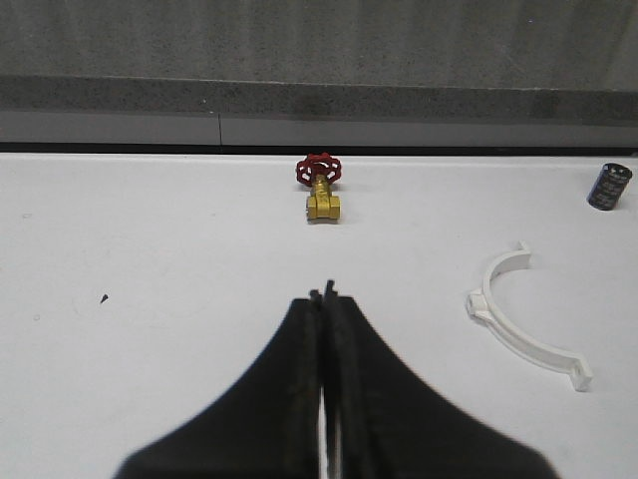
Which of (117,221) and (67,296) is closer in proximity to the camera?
(67,296)

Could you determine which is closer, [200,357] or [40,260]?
[200,357]

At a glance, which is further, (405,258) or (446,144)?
(446,144)

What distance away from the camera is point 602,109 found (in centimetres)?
61.5

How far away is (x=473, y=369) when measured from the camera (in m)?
0.390

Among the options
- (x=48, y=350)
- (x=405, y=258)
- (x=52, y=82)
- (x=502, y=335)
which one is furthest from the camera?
(x=52, y=82)

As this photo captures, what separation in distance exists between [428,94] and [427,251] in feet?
0.653

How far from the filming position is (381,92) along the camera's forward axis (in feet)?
1.876

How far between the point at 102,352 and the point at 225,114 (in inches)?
12.33

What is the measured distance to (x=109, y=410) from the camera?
345 millimetres

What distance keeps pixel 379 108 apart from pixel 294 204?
0.520ft

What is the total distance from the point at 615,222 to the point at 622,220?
0.011 m

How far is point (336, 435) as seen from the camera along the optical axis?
92 millimetres

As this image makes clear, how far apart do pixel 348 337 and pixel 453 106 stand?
21.31 inches

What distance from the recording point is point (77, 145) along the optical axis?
1.950 feet

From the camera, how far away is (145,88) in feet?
1.784

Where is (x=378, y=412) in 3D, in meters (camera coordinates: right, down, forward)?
(0.008, 0.028, 0.070)

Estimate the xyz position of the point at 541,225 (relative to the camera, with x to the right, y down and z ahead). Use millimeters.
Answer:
(244, 8, 541)

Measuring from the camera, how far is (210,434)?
6.4cm

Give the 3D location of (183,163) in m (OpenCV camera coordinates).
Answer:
(-0.164, -0.065, 0.591)

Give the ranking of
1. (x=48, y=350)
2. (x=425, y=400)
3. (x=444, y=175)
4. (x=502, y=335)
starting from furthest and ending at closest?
(x=444, y=175) → (x=502, y=335) → (x=48, y=350) → (x=425, y=400)

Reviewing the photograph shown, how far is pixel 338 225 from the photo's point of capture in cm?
52.1

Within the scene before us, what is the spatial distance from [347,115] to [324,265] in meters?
0.210
